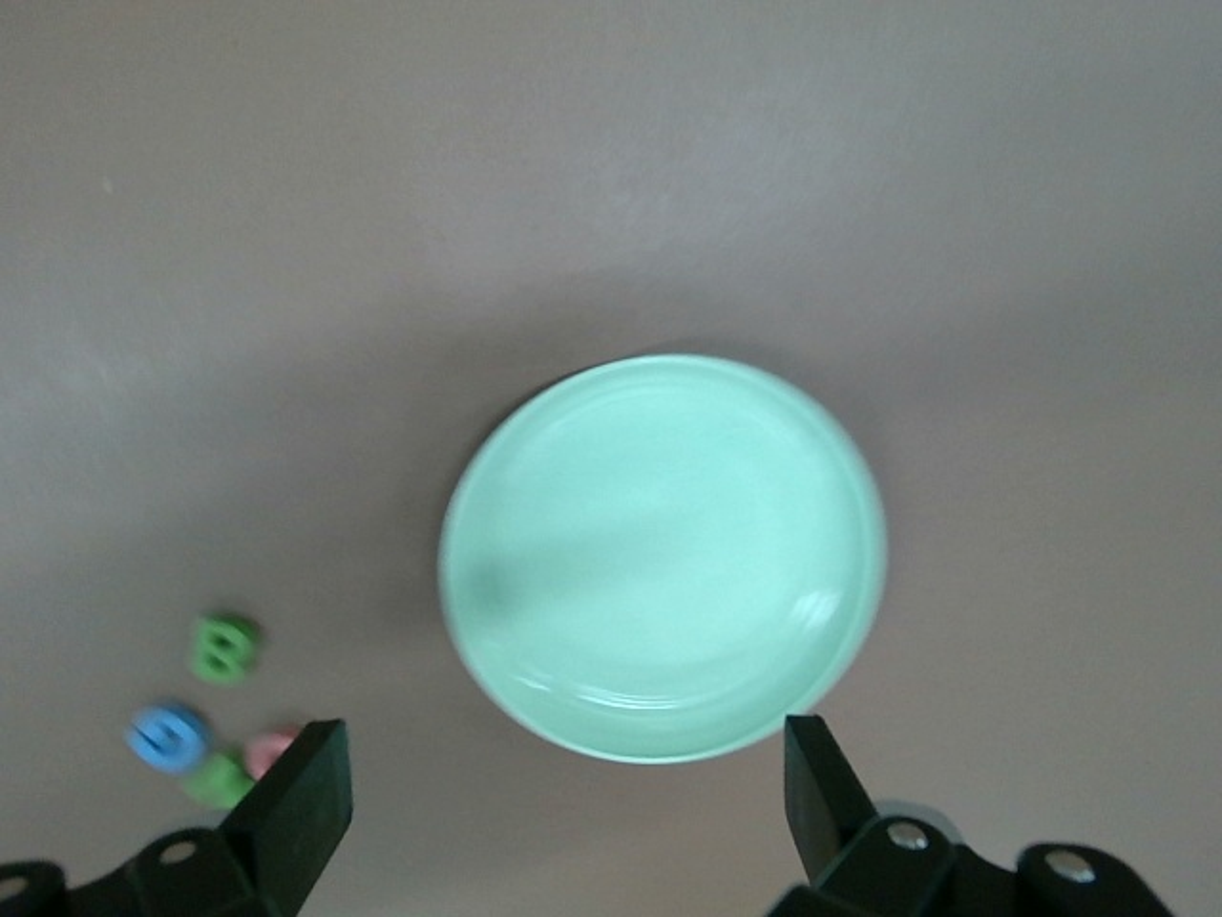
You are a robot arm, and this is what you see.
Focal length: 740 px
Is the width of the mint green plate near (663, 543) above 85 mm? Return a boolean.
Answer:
True
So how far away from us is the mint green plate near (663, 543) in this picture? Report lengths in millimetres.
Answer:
353 mm.
